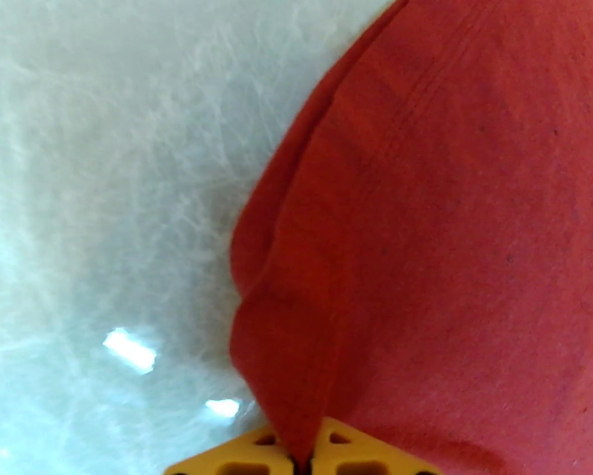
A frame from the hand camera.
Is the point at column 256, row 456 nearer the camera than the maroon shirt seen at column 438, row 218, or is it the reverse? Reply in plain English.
The point at column 256, row 456 is closest.

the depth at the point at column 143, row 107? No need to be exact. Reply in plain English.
9 cm from the camera.

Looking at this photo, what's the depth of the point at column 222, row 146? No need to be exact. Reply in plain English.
Close to 10 cm.

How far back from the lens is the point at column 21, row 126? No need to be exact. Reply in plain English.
Estimated at 9 cm.

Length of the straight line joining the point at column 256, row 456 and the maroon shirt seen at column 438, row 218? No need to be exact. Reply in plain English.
I get 8 cm.

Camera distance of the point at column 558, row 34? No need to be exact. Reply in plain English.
Depth: 11 cm.

